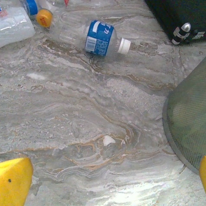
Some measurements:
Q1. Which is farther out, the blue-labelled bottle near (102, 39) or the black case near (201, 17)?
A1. black case

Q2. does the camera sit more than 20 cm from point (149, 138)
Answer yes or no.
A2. Yes

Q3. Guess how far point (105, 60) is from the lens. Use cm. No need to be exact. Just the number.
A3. 37

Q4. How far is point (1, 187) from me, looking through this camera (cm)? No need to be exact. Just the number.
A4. 7

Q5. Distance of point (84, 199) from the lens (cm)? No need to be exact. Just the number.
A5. 25

